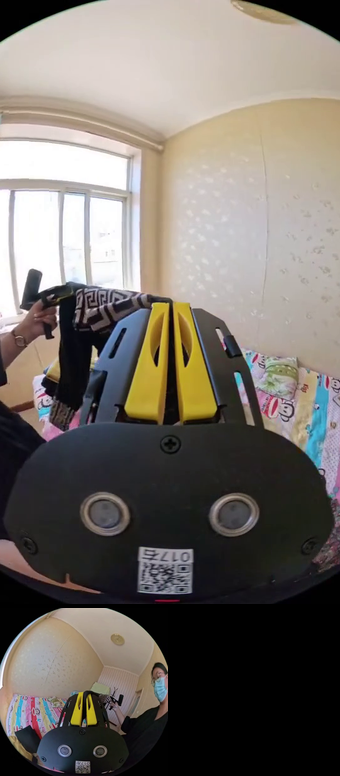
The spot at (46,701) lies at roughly 1.15m from the camera.
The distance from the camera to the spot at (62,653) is 1.04m.
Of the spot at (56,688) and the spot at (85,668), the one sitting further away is the spot at (85,668).
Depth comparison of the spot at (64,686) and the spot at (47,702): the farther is the spot at (64,686).
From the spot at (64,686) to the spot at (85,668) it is 1.15m.
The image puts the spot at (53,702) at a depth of 1.26m.
